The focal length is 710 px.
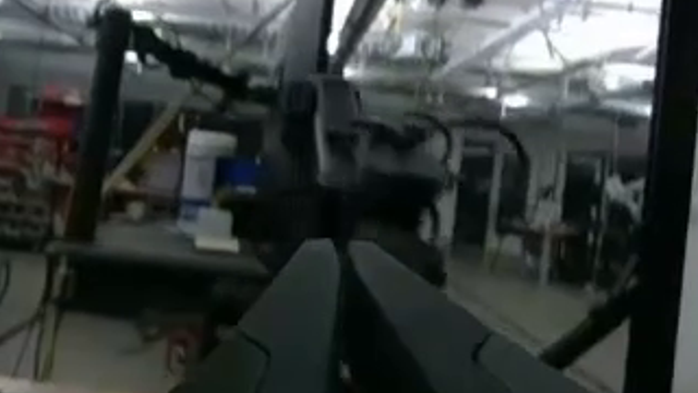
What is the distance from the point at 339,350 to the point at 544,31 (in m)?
4.73

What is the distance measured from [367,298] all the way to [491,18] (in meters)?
4.67

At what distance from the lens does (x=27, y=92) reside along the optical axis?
14.190 ft

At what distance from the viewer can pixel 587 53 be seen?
14.768ft

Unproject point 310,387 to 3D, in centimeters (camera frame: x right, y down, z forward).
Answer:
(-0.4, 1.7, 6.4)

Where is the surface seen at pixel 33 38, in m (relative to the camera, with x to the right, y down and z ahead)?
(-2.050, -1.024, 4.351)

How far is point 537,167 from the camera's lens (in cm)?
452.9

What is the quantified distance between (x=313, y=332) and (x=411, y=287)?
18 mm

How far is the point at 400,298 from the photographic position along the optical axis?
86mm

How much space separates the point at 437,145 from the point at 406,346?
1.537 ft

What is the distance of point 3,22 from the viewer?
430.4cm

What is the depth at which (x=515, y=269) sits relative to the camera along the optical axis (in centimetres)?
438.3

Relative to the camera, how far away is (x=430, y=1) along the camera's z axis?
453.2cm

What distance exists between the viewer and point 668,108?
72.1 cm

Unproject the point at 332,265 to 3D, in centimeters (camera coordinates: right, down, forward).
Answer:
(-0.2, 0.9, 9.7)

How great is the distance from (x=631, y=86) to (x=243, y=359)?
4.75 m

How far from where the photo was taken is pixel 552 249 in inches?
174.44
